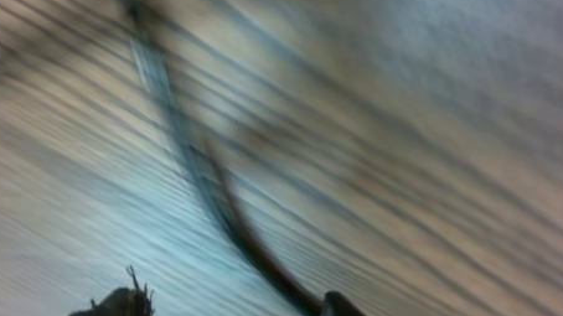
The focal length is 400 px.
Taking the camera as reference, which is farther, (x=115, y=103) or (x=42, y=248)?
(x=42, y=248)

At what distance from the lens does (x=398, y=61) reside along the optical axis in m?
0.11

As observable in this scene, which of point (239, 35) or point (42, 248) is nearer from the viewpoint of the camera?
point (239, 35)

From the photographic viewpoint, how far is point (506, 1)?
103mm

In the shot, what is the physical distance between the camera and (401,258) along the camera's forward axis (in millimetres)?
130

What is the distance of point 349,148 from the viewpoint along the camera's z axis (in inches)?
4.70

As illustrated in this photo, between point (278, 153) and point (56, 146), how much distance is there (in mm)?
76

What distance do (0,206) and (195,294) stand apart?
0.08 m

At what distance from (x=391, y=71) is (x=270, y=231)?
6.1cm

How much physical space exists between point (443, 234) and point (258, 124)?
64 mm

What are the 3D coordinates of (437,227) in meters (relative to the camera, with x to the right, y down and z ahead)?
(0.046, 0.021, 0.125)

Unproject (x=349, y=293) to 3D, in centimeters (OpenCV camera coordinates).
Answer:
(2.2, 4.5, 13.6)

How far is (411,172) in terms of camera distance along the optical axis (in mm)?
120

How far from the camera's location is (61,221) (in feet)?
0.46

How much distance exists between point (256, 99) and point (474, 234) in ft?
0.25

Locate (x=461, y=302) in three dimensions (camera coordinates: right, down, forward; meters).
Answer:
(0.057, 0.046, 0.133)

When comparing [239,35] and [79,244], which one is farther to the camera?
[79,244]

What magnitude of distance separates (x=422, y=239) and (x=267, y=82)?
0.07 metres

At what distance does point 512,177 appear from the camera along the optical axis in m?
0.12

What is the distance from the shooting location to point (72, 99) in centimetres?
12.2

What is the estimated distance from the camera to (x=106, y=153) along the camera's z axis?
0.13 metres
